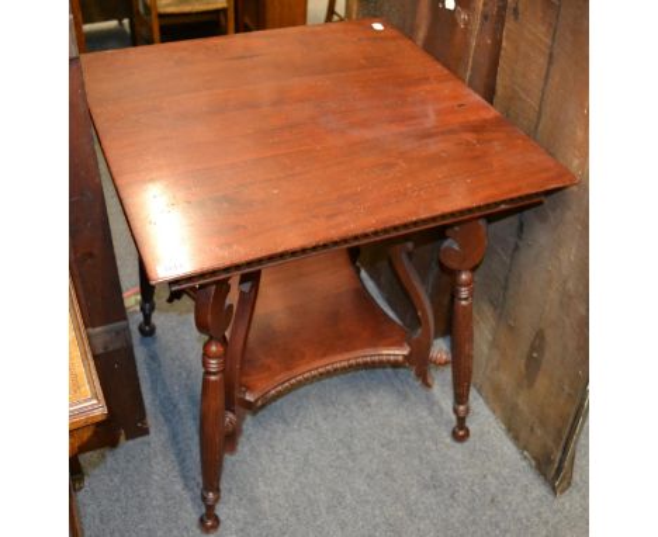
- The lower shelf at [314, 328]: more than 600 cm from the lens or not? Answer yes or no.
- no
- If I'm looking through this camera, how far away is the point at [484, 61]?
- approximately 274.4 cm
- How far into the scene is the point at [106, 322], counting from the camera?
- approximately 278.6 cm
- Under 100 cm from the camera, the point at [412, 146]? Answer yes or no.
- no
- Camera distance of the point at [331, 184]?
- approximately 239.8 cm
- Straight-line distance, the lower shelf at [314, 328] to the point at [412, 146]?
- approximately 65.9 cm
